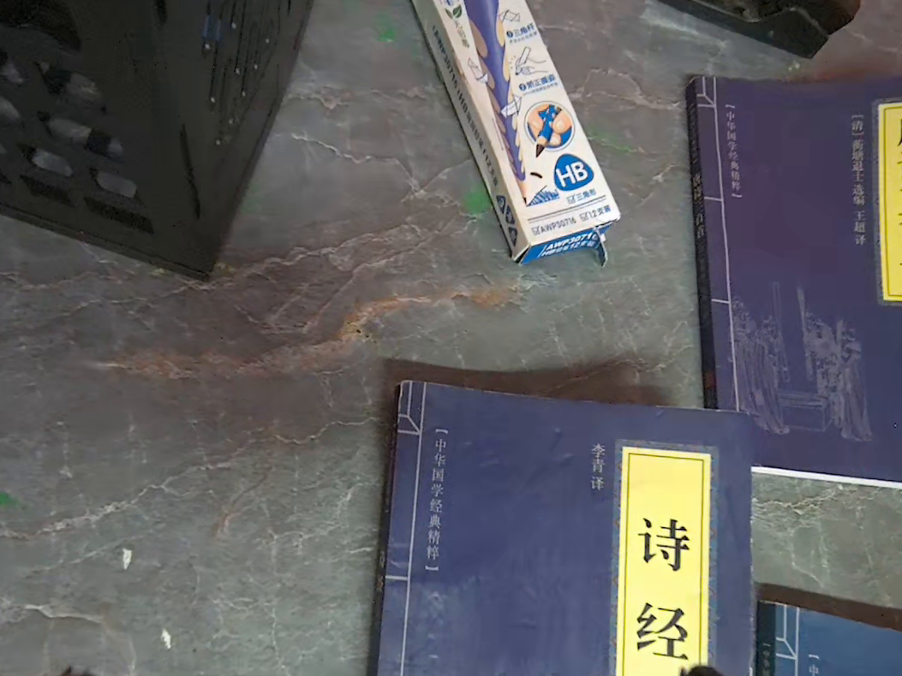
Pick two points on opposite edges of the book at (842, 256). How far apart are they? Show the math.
Physical size: about 18.4 cm
Edge pixels: (838, 83), (849, 481)
Apparent size = sqrt((849 - 838)^2 + (481 - 83)^2) = 398 px
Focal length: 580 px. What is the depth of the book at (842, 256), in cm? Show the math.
Depth = focal length * physical size / apparent size = 580 * 18.4 / 398 = 26.8 cm
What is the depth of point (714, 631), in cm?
21.0
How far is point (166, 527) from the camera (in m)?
0.20
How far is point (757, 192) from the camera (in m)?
0.28
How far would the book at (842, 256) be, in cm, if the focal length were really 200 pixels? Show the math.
Depth = focal length * physical size / apparent size = 200 * 18.4 / 398 = 9.2 cm
